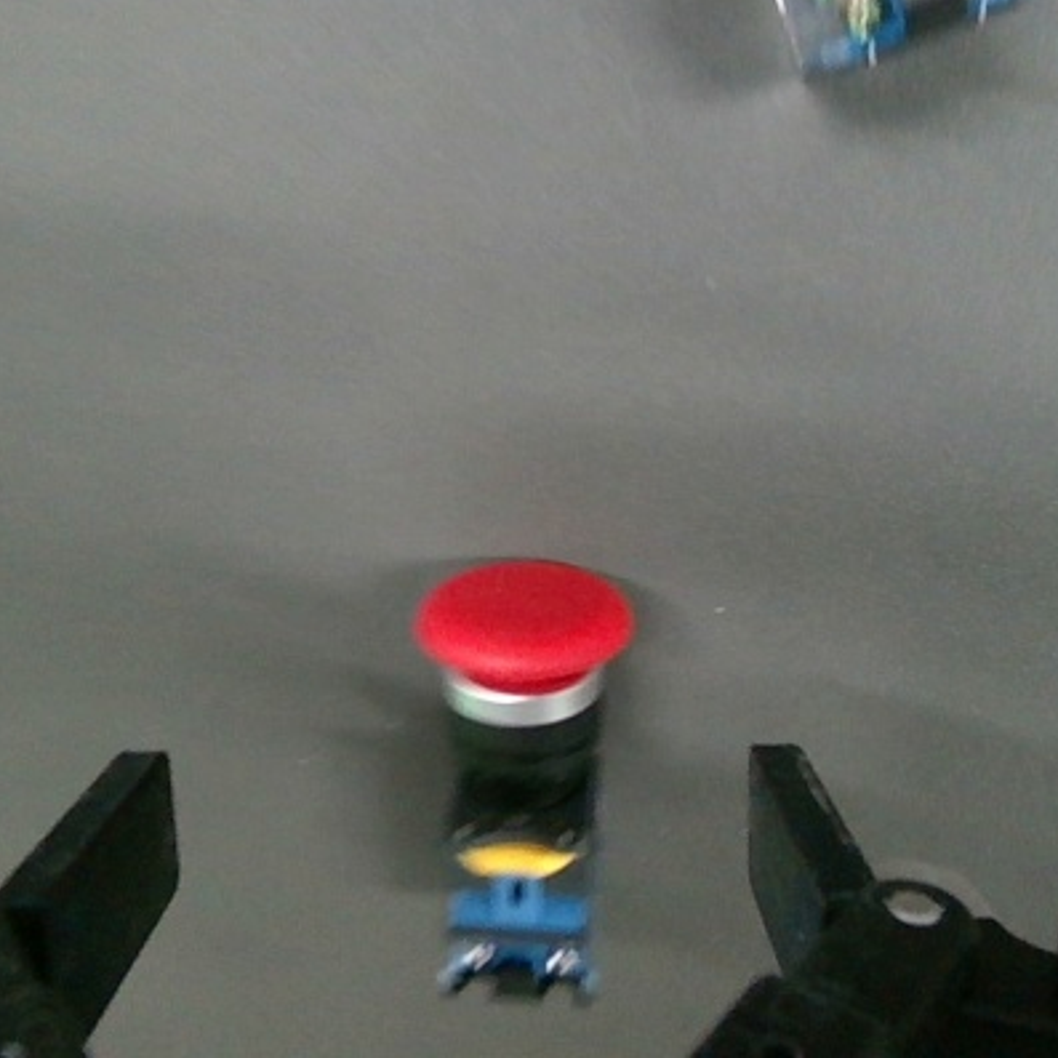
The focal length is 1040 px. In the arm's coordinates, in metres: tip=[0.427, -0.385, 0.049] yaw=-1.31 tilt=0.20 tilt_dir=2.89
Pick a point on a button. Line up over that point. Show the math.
Button: pixel (526, 752)
Where the gripper would land: (489, 728)
Gap right in the picture ≈ 0.007 m
Gap up in the picture ≈ -0.005 m
Picture right, in the arm's axes = (cos(yaw), sin(yaw)) = (cos(-1.31), sin(-1.31)) = (0.258, -0.966)
Picture up, in the arm's axes = (-sin(yaw), cos(yaw)) = (0.966, 0.258)
Move = gap right × picture right + gap up × picture up = 0.007 × (0.258, -0.966) + (-0.005) × (0.966, 0.258) = (-0.003, -0.008) m
Goal = tip + move = (0.427, -0.385) + (-0.003, -0.008) = (0.424, -0.393) m
Distance to move = √((-0.003)² + (-0.008)²) = 0.009 m
Lined up before moving (within 0.02 m)? 0.009 < 0.02, so yes
